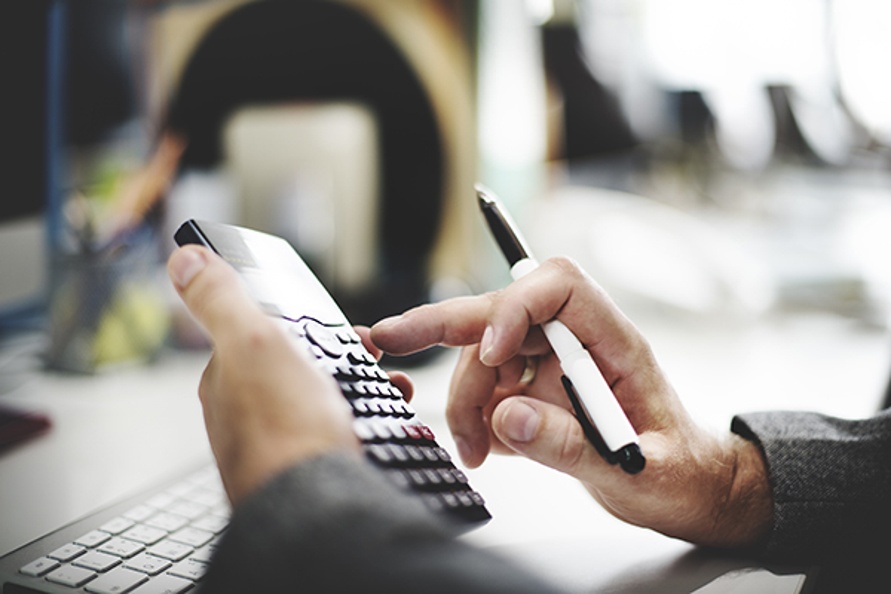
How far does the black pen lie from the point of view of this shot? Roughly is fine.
0.39 metres.
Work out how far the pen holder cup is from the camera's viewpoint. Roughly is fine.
0.62 metres.
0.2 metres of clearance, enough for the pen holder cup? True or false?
True.
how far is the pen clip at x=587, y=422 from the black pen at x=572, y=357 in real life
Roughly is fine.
0.03 metres.
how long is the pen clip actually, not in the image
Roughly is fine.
0.04 metres.
